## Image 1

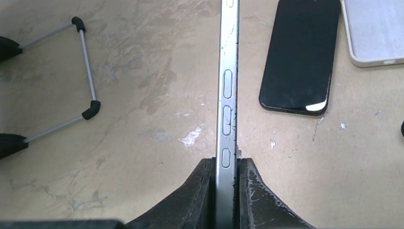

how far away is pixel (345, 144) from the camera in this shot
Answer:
approx. 277 mm
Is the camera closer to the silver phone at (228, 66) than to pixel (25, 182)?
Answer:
yes
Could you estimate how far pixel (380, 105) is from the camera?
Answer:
approx. 279 mm
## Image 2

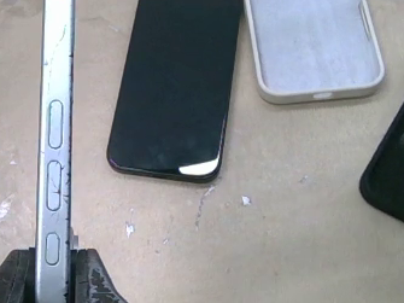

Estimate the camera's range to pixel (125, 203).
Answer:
approx. 315 mm
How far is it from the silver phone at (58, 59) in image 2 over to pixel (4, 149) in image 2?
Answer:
approx. 233 mm
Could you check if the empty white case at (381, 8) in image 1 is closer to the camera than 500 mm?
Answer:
yes
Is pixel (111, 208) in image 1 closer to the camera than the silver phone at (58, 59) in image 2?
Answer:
no
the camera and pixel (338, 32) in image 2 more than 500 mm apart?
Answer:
no
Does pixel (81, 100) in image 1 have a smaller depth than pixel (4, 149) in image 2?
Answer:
no
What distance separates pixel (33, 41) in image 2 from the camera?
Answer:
approx. 365 mm
